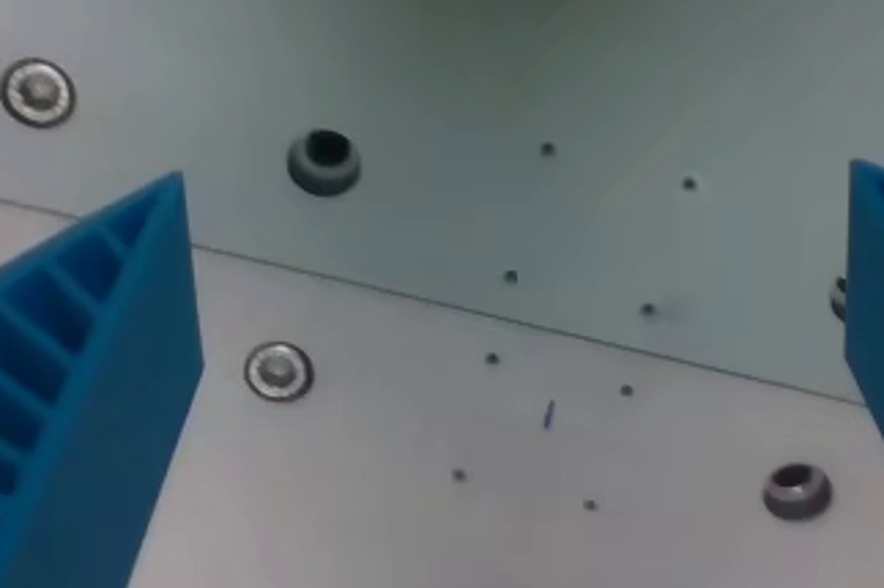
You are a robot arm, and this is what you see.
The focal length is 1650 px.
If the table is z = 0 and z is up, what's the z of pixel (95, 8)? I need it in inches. 0.0 inches
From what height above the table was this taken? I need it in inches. 14.5 inches
